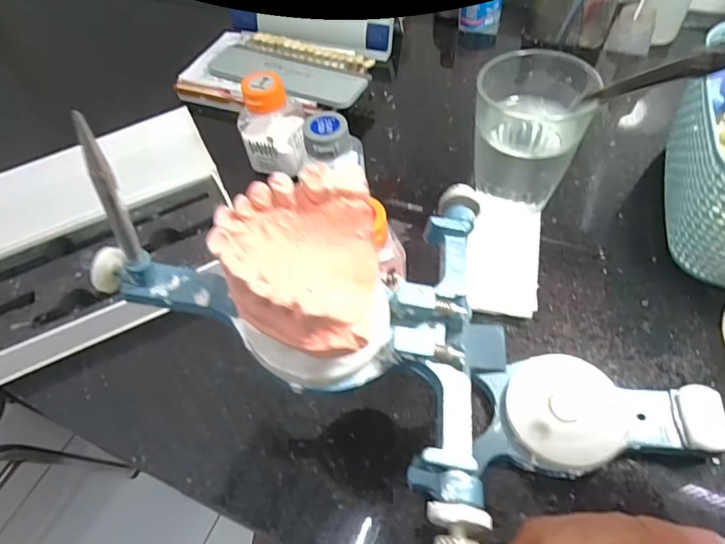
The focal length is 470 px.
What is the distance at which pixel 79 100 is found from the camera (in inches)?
42.72

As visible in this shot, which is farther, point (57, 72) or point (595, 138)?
point (57, 72)

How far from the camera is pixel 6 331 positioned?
11.31 inches

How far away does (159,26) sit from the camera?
114.2cm

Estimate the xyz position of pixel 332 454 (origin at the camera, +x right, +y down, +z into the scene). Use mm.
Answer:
(-16, 98, 252)

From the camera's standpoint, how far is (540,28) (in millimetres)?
476

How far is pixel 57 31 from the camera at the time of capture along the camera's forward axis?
0.99 meters

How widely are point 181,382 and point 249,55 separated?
310 mm

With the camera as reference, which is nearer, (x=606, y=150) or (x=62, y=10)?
(x=606, y=150)

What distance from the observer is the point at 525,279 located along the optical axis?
300 millimetres

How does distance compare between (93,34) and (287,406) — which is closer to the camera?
(287,406)

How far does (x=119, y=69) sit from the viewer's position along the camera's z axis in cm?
112.8

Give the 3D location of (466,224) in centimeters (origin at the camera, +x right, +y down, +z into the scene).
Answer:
(4.6, -2.1, 20.7)

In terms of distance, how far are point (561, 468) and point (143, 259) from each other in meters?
0.21

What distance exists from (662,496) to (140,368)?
293 millimetres

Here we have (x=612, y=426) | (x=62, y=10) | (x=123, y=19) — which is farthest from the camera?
(x=123, y=19)

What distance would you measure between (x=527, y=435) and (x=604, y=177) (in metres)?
0.21

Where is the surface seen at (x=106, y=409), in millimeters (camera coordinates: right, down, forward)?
(-150, 81, 275)

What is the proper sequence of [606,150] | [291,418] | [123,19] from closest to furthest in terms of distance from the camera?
1. [291,418]
2. [606,150]
3. [123,19]

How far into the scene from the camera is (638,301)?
0.943 ft

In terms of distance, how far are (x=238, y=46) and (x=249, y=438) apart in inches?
14.44

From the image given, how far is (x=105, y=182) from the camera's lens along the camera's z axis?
13.2 centimetres

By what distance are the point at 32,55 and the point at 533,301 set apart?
1144 mm
